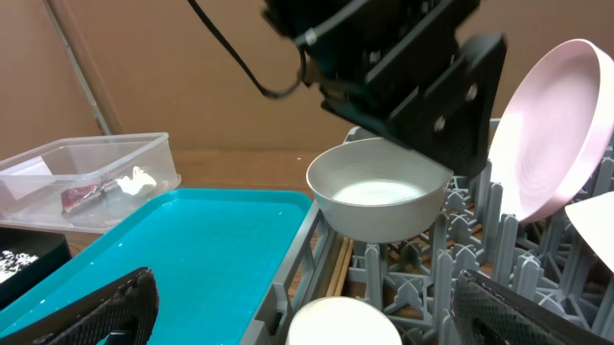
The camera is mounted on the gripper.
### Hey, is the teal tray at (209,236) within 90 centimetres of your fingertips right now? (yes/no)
Yes.

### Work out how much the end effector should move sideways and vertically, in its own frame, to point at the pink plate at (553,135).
24.5 centimetres to the right / 2.3 centimetres down.

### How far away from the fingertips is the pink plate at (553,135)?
About 33.2 centimetres.

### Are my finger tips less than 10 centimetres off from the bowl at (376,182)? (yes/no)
No.

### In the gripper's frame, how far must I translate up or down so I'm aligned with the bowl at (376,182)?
6.0 centimetres down.

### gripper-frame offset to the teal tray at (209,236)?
13.8 centimetres to the left / 19.9 centimetres down / 29.5 centimetres forward.

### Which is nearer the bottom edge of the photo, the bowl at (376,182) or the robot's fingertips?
The robot's fingertips.

